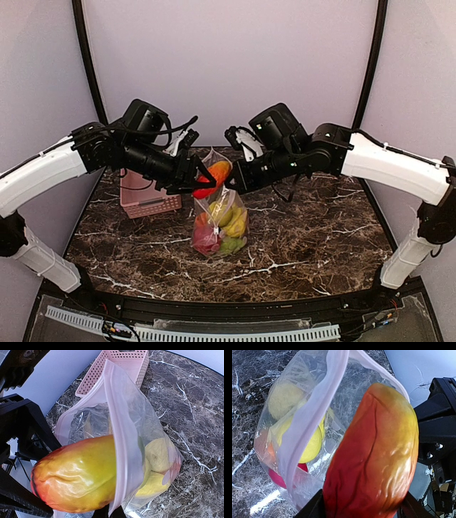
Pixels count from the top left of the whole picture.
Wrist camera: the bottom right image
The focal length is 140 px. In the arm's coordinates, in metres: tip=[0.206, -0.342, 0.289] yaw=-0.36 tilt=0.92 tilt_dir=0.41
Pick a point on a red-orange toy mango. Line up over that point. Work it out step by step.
Red-orange toy mango: pixel (375, 456)
Going straight down, the gripper lands at: (283, 458)
Error right in the picture ≈ -0.016 m (measured in the arm's xy plane; from this camera angle, the point appears right of the landing spot)
Error up in the picture ≈ 0.031 m
Picture right, in the arm's axes = (cos(yaw), sin(yaw)) = (cos(-0.36), sin(-0.36)) = (0.936, -0.352)
Picture up, in the arm's axes = (-sin(yaw), cos(yaw)) = (0.352, 0.936)
Move = error right · picture right + error up · picture up = -0.016 · (0.936, -0.352) + 0.031 · (0.352, 0.936) = (-0.004, 0.035) m
Target = tip + move = (0.206, -0.342) + (-0.004, 0.035) = (0.202, -0.307) m
Distance to move = √((-0.004)² + 0.035²) = 0.035 m
Lined up before moving (within 0.02 m)? 0.035 ≥ 0.02, so no
